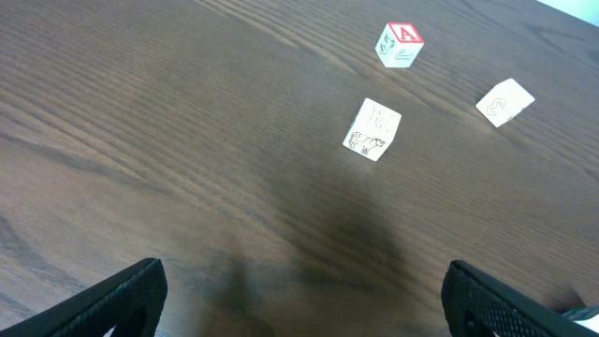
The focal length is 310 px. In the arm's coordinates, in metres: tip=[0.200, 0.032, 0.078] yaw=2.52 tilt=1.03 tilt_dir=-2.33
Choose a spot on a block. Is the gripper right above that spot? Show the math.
Block: at (371, 135)
Going straight down, the gripper lands at: (263, 311)
Error right in the picture ≈ 0.066 m
Error up in the picture ≈ 0.115 m
Picture right, in the arm's axes = (cos(yaw), sin(yaw)) = (cos(2.52), sin(2.52)) = (-0.813, 0.582)
Picture up, in the arm's axes = (-sin(yaw), cos(yaw)) = (-0.582, -0.813)
Move = error right * picture right + error up * picture up = 0.066 * (-0.813, 0.582) + 0.115 * (-0.582, -0.813) = (-0.121, -0.055) m
New position = tip + move = (0.200, 0.032) + (-0.121, -0.055) = (0.079, -0.023) m
Distance to move = sqrt((-0.121)^2 + (-0.055)^2) = 0.133 m
Lined up (within 0.02 m)? 0.133 >= 0.02, so no
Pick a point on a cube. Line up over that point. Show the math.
Cube: at (508, 98)
Going straight down, the gripper lands at: (263, 311)
Error right in the picture ≈ 0.211 m
Error up in the picture ≈ 0.182 m
Picture right, in the arm's axes = (cos(yaw), sin(yaw)) = (cos(2.52), sin(2.52)) = (-0.813, 0.582)
Picture up, in the arm's axes = (-sin(yaw), cos(yaw)) = (-0.582, -0.813)
Move = error right * picture right + error up * picture up = 0.211 * (-0.813, 0.582) + 0.182 * (-0.582, -0.813) = (-0.277, -0.025) m
New position = tip + move = (0.200, 0.032) + (-0.277, -0.025) = (-0.077, 0.007) m
Distance to move = sqrt((-0.277)^2 + (-0.025)^2) = 0.278 m
Lined up before moving (within 0.02 m)? 0.278 >= 0.02, so no
